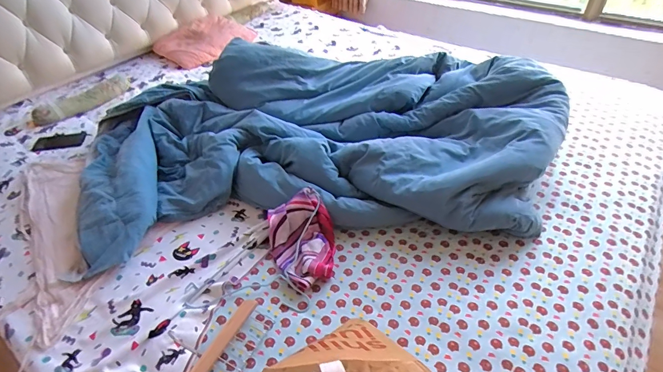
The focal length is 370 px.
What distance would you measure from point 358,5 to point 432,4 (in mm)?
456

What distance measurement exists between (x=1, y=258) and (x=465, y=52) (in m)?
1.868

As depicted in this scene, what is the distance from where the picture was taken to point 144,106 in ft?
3.941

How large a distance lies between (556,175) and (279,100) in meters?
0.873

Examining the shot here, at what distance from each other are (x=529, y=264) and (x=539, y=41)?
5.652 ft

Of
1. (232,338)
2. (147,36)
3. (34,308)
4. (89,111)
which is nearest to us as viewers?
(232,338)

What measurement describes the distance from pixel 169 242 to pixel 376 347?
2.131ft

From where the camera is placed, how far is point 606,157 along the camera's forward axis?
112.8 cm

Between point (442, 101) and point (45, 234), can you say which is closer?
point (45, 234)

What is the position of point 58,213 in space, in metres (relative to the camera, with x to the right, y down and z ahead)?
(-0.745, 0.076, 1.009)

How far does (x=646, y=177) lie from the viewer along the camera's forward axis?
3.489 feet

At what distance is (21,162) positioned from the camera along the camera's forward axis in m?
1.185

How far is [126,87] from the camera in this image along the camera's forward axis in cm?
148.6

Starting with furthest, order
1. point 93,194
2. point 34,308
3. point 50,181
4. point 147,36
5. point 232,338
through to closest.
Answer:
point 147,36 > point 50,181 > point 93,194 > point 34,308 > point 232,338

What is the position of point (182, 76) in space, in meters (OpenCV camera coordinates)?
(-0.660, -0.488, 1.638)

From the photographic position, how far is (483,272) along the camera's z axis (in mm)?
850

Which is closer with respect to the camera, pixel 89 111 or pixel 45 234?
pixel 45 234

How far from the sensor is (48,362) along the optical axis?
75.2cm

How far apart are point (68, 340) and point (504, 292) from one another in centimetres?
93.7

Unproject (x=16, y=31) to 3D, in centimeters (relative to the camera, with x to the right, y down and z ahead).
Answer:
(-117.0, -57.5, 137.4)

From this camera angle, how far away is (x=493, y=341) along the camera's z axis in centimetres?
72.7

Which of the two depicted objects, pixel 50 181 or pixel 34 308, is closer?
pixel 34 308

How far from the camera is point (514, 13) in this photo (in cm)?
211.5
